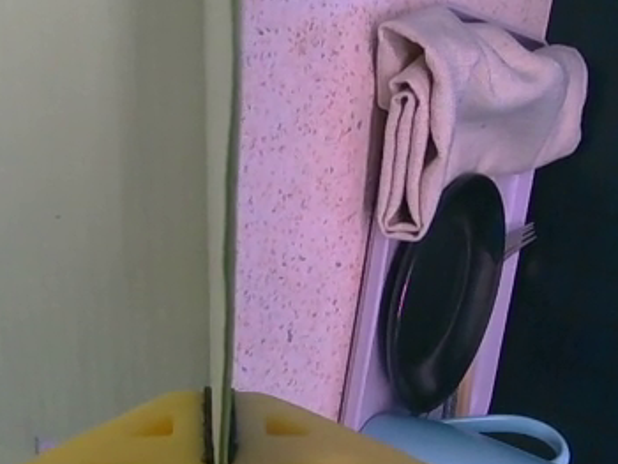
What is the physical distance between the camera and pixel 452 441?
401 mm

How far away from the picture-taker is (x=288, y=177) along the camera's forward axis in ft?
1.009

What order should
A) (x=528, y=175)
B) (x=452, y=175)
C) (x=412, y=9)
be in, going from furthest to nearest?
(x=528, y=175) → (x=452, y=175) → (x=412, y=9)

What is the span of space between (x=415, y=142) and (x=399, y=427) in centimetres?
17.7

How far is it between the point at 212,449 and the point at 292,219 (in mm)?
245

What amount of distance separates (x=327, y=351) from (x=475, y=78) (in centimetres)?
15.8

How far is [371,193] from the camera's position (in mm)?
372

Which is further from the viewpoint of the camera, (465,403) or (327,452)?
(465,403)

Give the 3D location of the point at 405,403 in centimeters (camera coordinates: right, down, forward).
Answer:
(5.4, 9.8, 42.1)

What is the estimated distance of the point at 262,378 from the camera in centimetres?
32.9

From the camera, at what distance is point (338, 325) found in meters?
0.378

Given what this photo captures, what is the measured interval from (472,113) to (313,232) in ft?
0.349

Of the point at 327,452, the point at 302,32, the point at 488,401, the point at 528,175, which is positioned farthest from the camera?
the point at 488,401

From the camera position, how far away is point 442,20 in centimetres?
33.2

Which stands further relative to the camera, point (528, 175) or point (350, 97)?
point (528, 175)

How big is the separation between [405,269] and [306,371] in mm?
81

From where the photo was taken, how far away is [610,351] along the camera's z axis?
0.542 metres

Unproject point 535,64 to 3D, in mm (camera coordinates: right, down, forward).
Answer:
(119, -90, 379)

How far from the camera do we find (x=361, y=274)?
1.265 ft

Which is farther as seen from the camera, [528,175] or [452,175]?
[528,175]

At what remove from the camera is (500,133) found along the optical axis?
0.425 m

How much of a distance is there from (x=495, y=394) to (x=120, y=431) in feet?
1.796

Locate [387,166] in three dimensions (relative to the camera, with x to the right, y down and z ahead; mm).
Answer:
(37, -32, 339)
